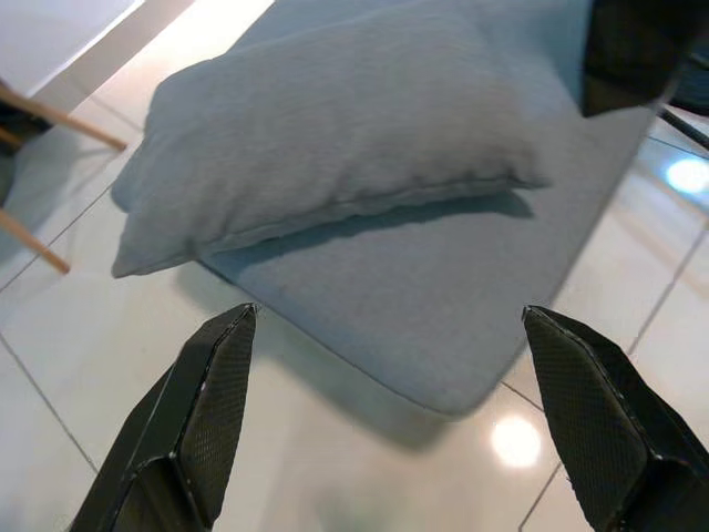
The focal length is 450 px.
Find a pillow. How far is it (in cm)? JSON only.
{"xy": [374, 113], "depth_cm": 37.6}
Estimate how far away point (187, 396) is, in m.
0.07
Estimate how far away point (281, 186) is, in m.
0.39
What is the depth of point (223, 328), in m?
0.09
